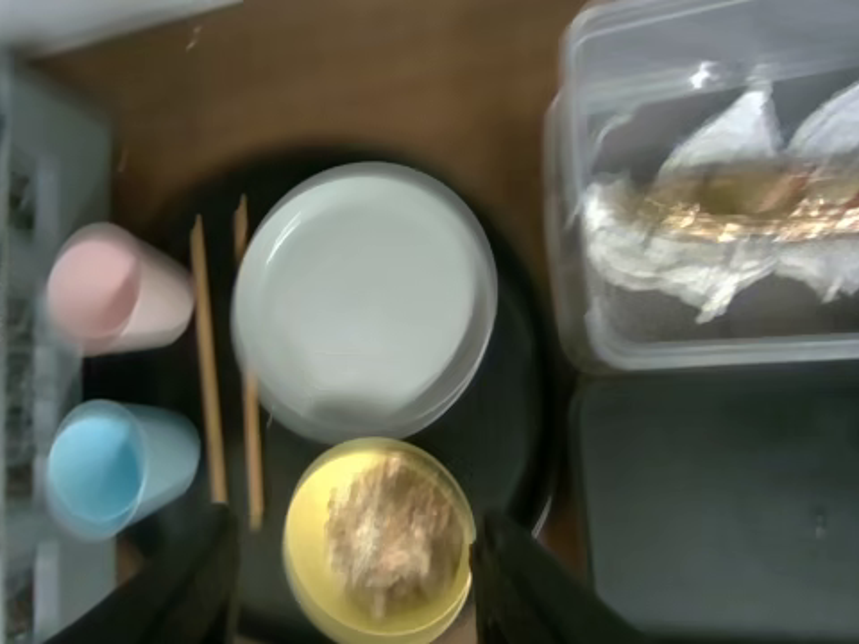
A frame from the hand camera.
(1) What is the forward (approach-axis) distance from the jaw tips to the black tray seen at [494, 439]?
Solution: Roughly 24.3 centimeters
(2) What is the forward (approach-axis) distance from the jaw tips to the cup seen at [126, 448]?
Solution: Roughly 25.7 centimeters
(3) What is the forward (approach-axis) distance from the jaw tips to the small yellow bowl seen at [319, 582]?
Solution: Roughly 20.1 centimeters
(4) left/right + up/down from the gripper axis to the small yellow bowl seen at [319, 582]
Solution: Left: 2.3 centimeters and down: 24.1 centimeters
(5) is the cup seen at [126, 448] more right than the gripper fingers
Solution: No
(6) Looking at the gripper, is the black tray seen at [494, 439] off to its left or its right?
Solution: Right
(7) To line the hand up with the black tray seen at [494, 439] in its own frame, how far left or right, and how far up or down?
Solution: Right: 9.1 centimeters and down: 15.8 centimeters
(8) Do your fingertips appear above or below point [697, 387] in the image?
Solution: Below
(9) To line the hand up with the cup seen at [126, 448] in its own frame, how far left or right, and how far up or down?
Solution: Left: 15.9 centimeters and down: 17.7 centimeters
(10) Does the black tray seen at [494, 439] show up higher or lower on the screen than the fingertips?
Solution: Higher
